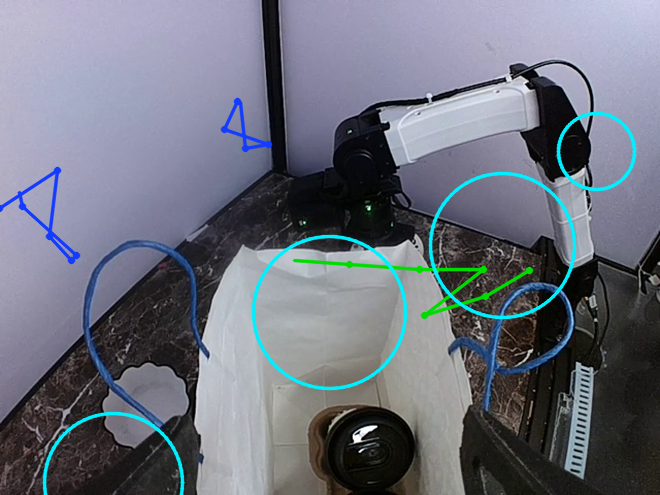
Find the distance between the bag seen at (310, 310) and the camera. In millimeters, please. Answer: 357 mm
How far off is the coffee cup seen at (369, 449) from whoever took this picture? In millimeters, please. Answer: 289 mm
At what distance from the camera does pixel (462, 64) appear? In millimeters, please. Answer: 611 mm
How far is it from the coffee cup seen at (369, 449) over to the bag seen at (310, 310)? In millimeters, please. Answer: 150 mm
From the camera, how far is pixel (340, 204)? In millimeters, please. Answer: 430 mm
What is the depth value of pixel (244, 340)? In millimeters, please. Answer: 312 mm
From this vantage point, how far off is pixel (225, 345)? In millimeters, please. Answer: 261 mm
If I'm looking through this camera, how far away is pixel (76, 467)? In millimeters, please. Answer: 360 mm
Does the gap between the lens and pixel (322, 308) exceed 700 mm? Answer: no
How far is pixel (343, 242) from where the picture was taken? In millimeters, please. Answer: 519 mm
